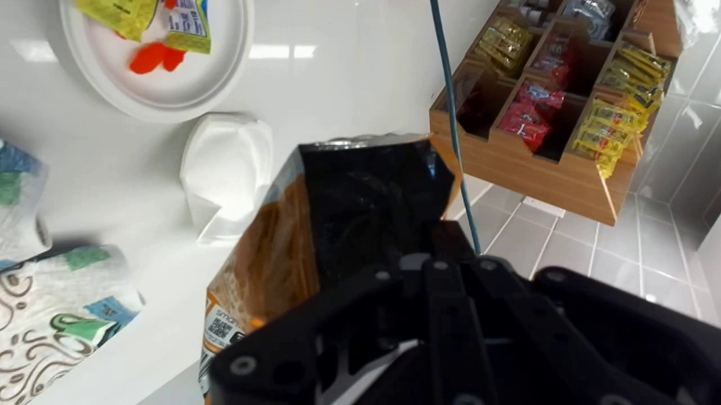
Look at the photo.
The point at 397,274 appears at a camera distance of 12.2 cm.
The 3D distance between the point at 196,111 and the point at 81,335 comes to 19.2 cm.
The point at 535,28 and the point at 451,49 differ in depth, and the closer of them is the point at 451,49.
As the crow flies, the point at 423,129 to the point at 397,274 is 75.2 cm.
The vector from the point at 451,49 to the point at 232,205 has a length of 58.0 cm.
Of the point at 196,111 and the point at 423,129, the more distant from the viewpoint is the point at 423,129.
